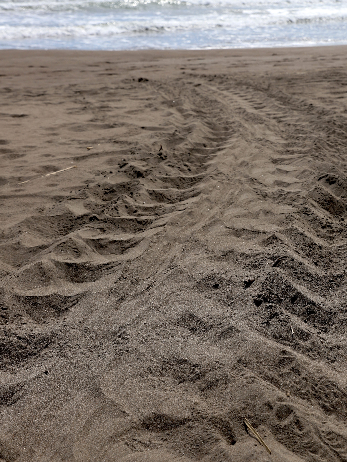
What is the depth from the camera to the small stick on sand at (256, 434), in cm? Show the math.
Edges: (243, 419), (270, 454)
Physical span parallel to the image plane ≈ 15.6 cm
Span in pixels = √((270 − 243)² + (454 − 419)²) = 44 px
Focal length ≈ 420 px
Depth = focal length × physical span ÷ span in pixels = 420 × 15.6 ÷ 44 = 148.9 cm
